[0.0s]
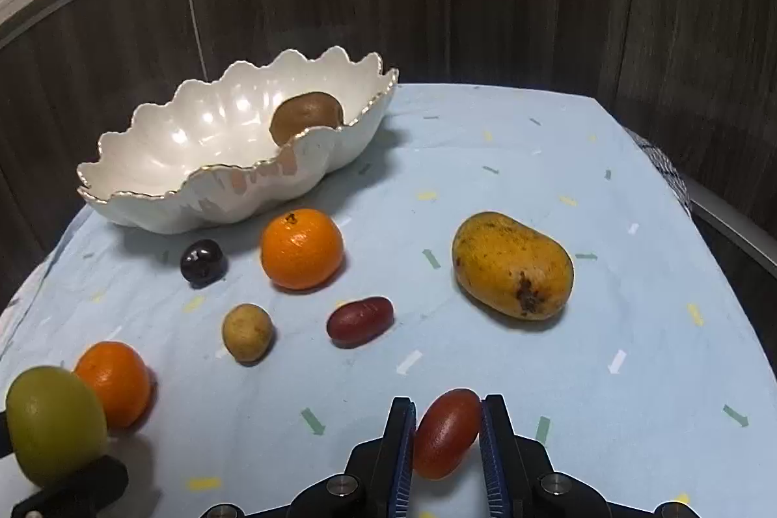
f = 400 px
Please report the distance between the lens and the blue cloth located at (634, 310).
Roughly 19.5 centimetres from the viewpoint.

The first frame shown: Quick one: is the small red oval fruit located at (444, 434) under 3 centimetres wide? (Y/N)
Y

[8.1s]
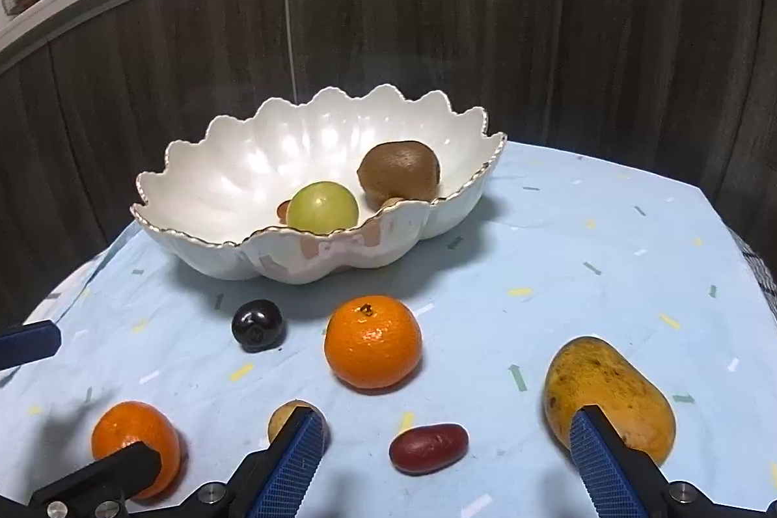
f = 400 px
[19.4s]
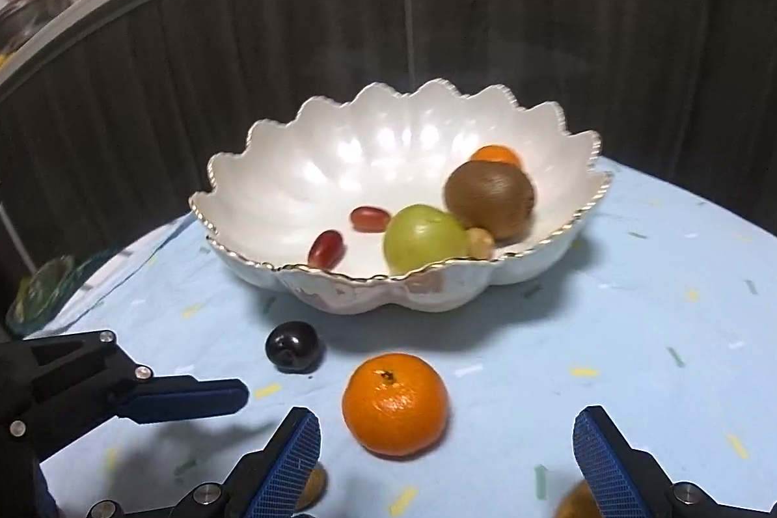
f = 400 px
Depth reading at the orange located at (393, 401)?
I'd estimate 15.7 centimetres.

